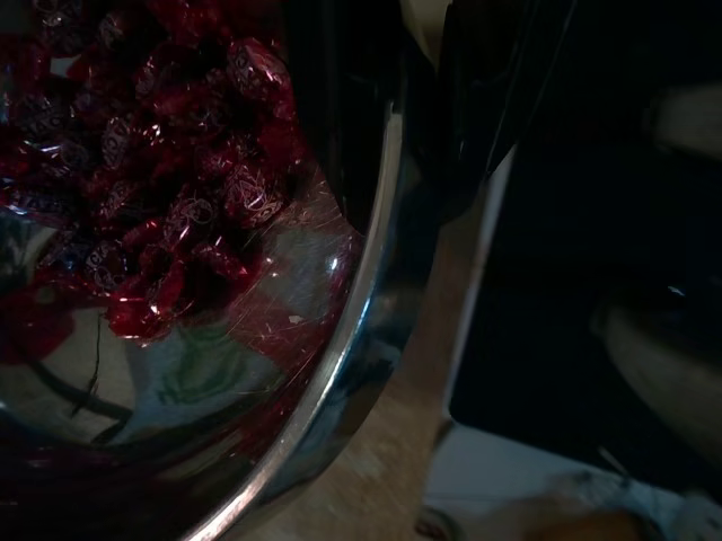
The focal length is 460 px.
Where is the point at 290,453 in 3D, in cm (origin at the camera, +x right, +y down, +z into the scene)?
(-1.1, 3.0, 7.3)

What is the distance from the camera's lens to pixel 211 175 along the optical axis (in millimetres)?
138

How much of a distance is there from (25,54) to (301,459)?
0.200m

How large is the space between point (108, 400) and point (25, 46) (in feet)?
0.473

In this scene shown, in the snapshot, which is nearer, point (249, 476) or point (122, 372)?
point (249, 476)

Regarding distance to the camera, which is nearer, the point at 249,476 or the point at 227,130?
the point at 249,476

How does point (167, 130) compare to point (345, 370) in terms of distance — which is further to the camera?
point (167, 130)

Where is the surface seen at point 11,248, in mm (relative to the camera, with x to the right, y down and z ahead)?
(-140, -7, 182)

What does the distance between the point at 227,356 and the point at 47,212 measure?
10.4cm

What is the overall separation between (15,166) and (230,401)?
5.04 inches

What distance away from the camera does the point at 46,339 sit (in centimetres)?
18.3

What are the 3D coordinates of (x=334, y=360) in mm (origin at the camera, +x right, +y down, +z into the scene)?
(-4, 14, 70)

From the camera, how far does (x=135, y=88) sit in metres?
0.150

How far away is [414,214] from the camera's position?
0.073 metres

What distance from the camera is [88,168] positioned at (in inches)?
6.49

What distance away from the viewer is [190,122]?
135 mm

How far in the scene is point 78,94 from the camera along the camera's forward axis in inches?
6.51

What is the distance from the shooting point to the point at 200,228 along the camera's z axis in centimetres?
13.6

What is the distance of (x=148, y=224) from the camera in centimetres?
14.4

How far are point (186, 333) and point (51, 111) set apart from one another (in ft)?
0.348

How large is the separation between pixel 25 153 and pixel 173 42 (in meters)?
0.077
